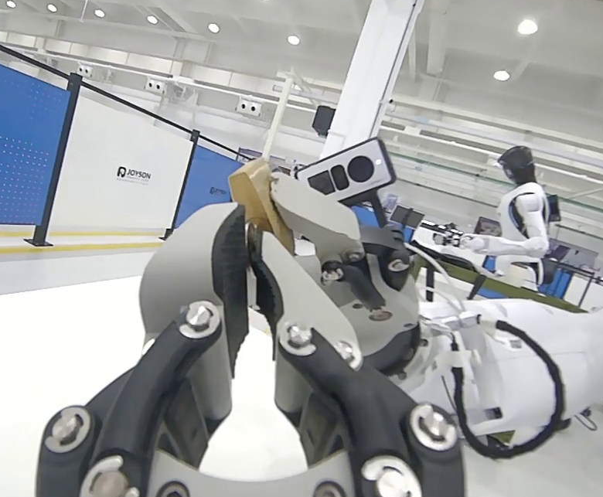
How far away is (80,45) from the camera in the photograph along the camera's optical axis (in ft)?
22.39

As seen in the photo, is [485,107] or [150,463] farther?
[485,107]

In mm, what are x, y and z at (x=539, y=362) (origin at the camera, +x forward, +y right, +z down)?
(363, 224, 107)

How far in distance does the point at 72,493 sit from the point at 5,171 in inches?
100.91

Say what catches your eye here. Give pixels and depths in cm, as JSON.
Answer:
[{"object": "padlock", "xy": [253, 186], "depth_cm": 16.7}]

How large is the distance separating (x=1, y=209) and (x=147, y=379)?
262.3 centimetres

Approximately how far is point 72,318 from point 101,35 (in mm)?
8591

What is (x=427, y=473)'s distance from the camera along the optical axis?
7.5cm

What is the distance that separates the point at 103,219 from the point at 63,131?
0.80 metres

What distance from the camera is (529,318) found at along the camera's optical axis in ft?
1.29

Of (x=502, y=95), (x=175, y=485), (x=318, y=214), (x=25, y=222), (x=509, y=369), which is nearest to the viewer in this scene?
(x=175, y=485)

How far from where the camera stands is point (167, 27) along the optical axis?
22.564ft

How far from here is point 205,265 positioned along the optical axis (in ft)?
0.38

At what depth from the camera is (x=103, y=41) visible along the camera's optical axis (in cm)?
691.2

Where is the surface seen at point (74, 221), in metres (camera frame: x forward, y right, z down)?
(2.533, -1.657, -0.197)

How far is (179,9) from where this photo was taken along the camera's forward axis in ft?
21.52

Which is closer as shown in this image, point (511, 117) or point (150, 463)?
point (150, 463)

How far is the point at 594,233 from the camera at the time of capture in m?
6.96
